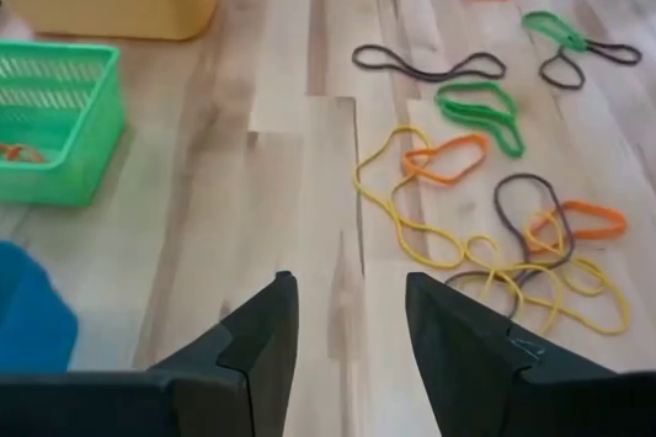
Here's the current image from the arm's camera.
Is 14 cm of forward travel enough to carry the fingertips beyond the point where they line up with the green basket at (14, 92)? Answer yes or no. No
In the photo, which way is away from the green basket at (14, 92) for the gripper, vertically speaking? down
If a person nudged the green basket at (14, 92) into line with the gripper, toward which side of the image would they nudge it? right
